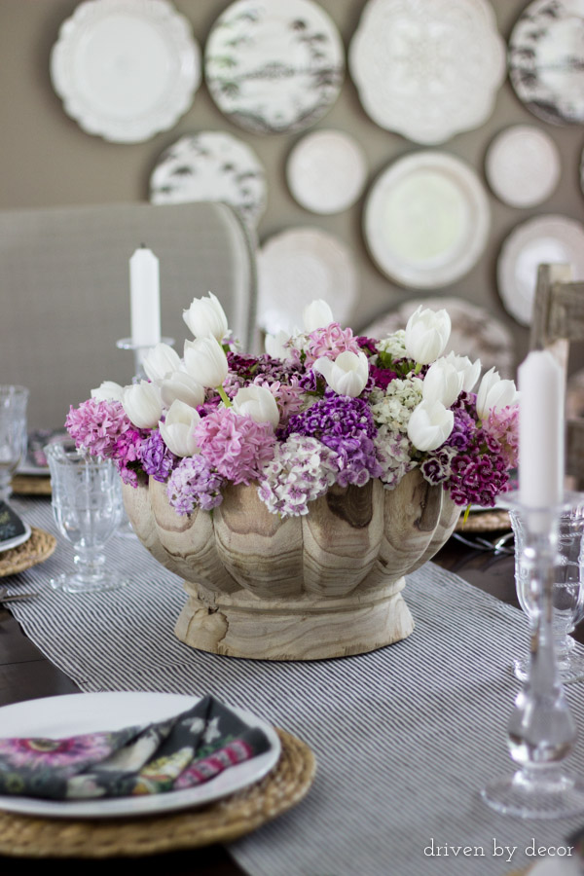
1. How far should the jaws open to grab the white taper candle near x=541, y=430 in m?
0.03 m
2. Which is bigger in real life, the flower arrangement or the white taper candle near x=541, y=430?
the flower arrangement
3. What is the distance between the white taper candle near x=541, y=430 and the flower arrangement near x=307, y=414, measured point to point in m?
0.27 m
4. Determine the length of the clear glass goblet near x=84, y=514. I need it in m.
0.14 m
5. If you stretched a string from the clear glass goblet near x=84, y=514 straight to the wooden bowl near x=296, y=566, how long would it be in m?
0.28 m
